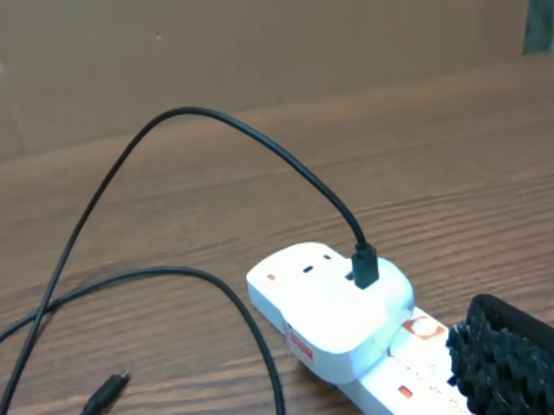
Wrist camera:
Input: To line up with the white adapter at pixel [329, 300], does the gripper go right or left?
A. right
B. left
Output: A.
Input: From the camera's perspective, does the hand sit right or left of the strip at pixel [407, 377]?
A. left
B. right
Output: A.
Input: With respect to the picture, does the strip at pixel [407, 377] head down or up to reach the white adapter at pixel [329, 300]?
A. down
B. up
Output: B.
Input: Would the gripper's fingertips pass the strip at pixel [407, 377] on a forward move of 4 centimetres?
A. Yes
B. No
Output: B.
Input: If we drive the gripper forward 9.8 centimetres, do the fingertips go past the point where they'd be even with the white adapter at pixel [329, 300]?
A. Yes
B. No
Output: B.
